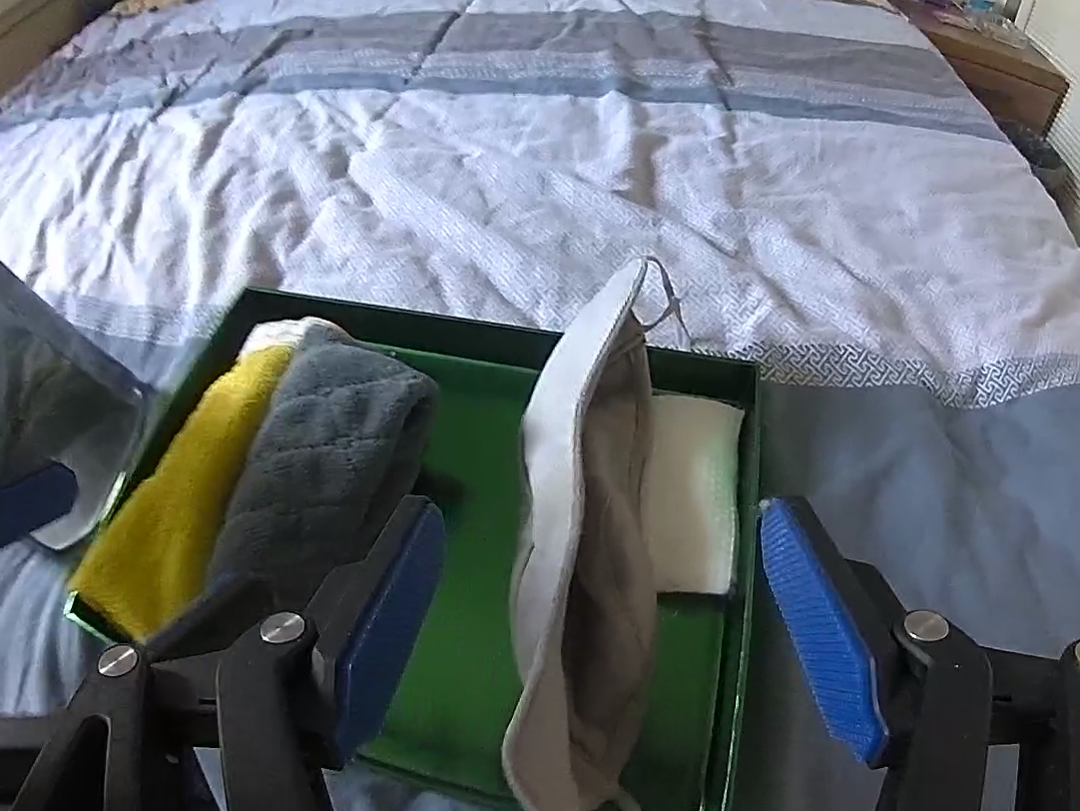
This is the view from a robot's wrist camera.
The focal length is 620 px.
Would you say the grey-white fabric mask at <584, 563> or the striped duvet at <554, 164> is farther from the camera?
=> The striped duvet.
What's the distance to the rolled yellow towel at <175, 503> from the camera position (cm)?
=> About 22.8 centimeters.
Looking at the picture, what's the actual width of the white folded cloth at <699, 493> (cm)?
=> About 4.2 centimeters.
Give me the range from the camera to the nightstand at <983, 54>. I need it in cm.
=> About 109.8 centimeters.
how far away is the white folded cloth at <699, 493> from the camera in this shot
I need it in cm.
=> About 26.8 centimeters.
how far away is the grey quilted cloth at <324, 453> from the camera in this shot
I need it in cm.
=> About 23.3 centimeters.
